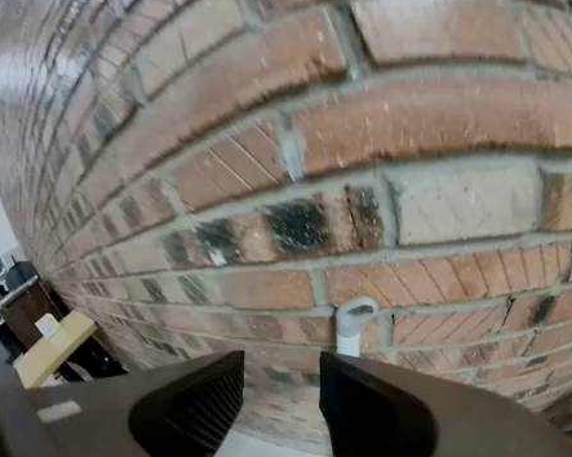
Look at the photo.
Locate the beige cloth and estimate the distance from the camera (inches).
I can't see the beige cloth here.
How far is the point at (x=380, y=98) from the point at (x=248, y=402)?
Estimated: 22.6 inches.
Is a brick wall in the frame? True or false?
true
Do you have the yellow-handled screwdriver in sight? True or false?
false
